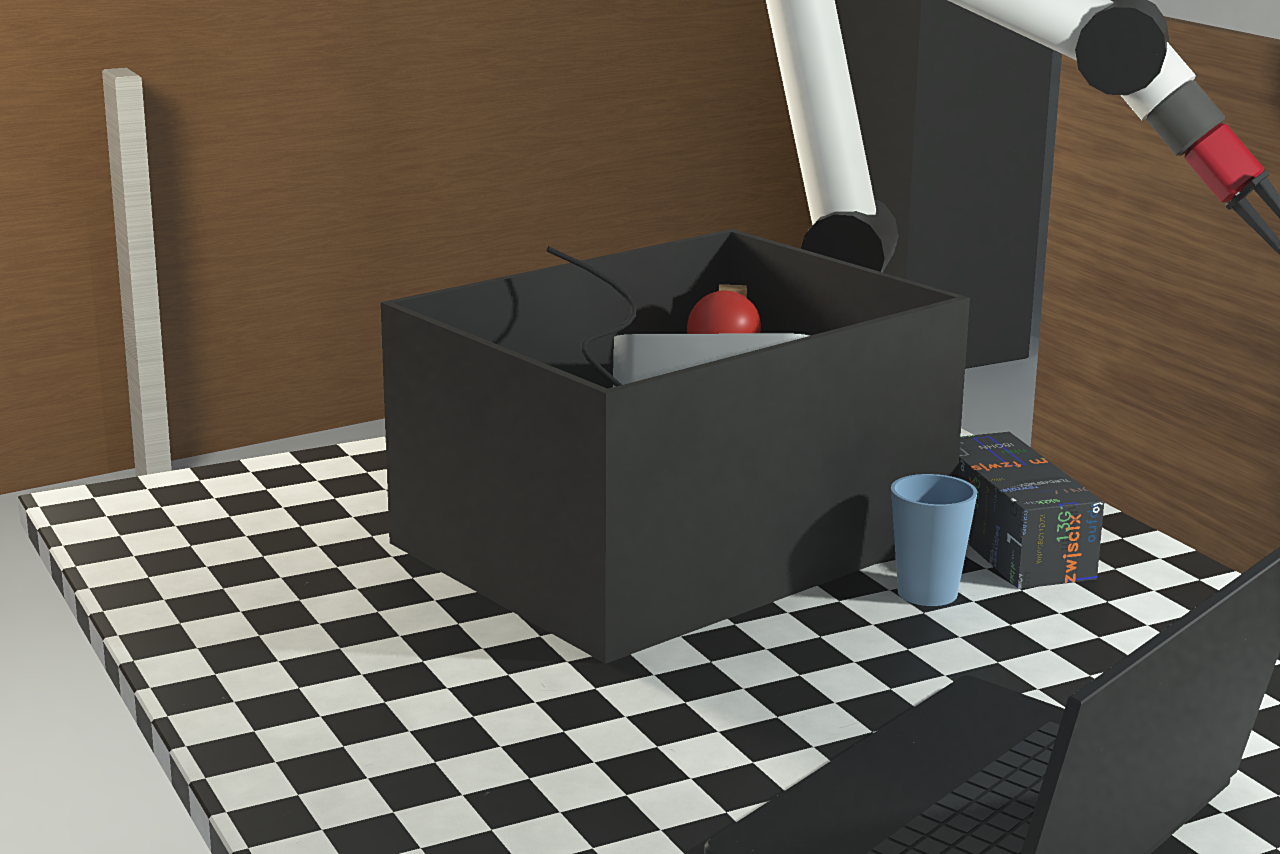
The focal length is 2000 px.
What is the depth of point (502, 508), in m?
1.605
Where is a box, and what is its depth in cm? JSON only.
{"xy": [1029, 513], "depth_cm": 165.4}
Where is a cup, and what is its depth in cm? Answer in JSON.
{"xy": [931, 535], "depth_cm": 161.5}
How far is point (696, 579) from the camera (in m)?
1.582
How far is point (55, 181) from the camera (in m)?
3.943
